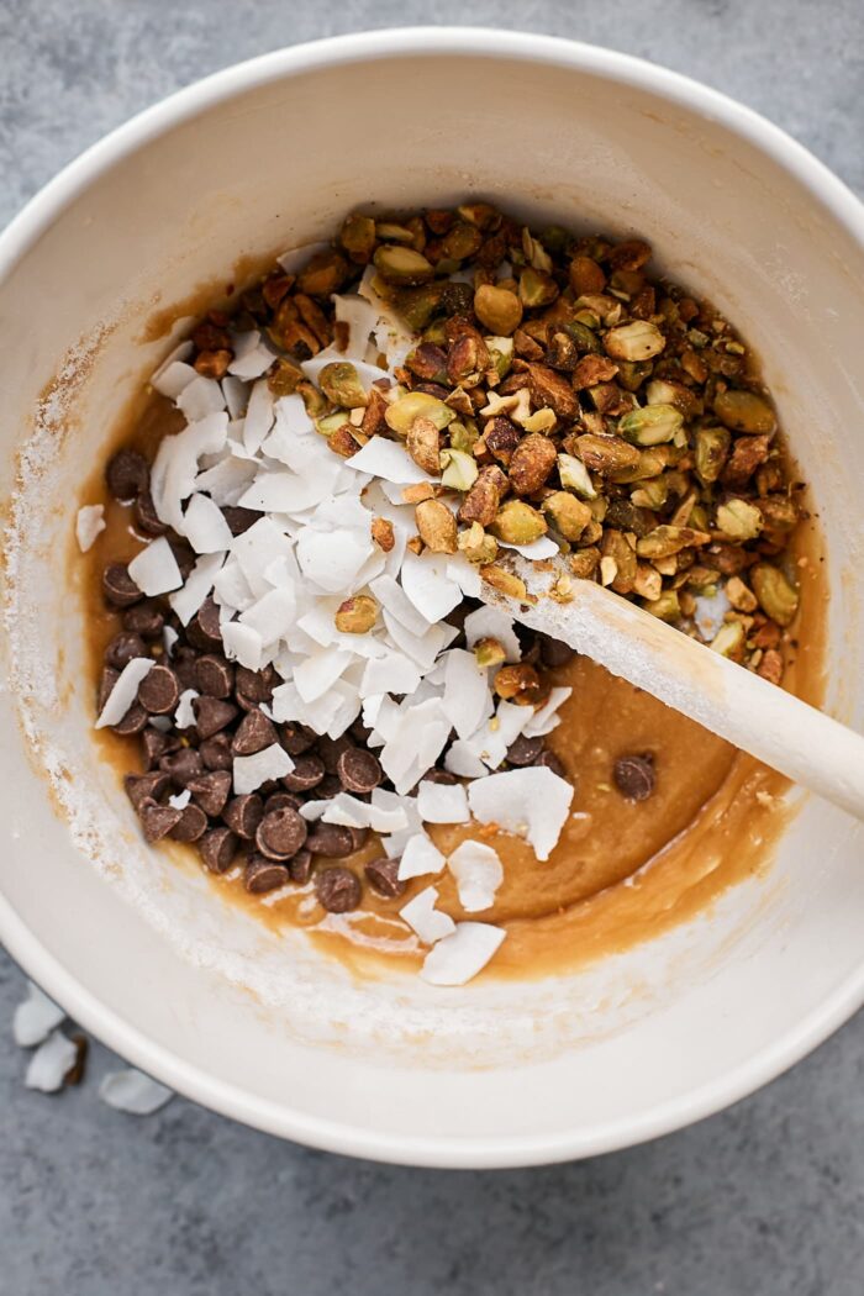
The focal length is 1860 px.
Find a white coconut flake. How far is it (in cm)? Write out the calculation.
Pixel: (523, 805)
Endpoints: (469, 786), (567, 818)
Size in the image = sqrt((567 - 469)**2 + (818 - 786)**2) = 103 px
True size ~ 2.4 cm
Depth = focal length * true size / size in the image = 1860 * 2.4 / 103 = 43.3 cm
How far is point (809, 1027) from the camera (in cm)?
38.5
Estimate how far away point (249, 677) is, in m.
0.437
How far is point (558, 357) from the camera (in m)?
0.421
